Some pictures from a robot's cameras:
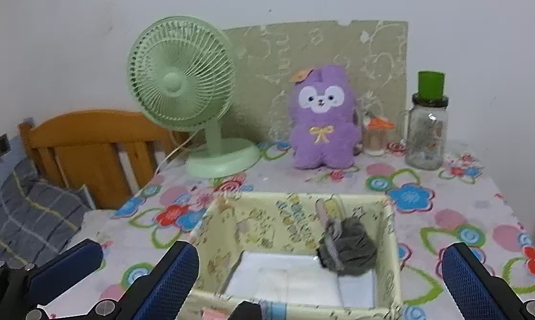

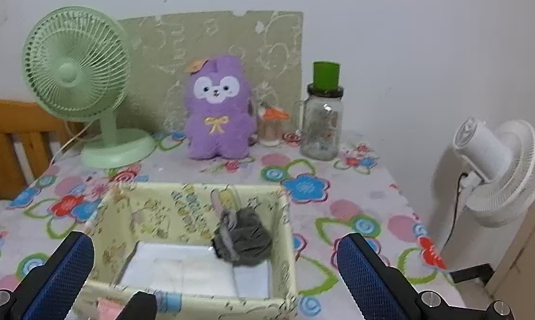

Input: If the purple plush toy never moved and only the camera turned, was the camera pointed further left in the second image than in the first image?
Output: No
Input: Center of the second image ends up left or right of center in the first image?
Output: Right
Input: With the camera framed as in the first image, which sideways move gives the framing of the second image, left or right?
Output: Right
